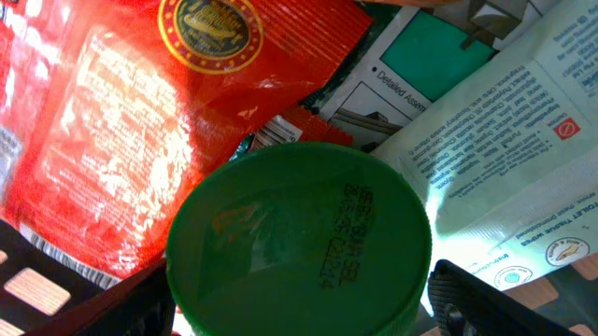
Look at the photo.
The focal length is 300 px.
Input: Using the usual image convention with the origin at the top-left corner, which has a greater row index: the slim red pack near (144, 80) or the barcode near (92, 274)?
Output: the barcode
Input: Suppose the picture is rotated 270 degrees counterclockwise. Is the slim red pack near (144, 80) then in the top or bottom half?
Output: top
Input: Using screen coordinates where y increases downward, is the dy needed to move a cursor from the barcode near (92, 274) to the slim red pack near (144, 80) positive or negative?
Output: negative
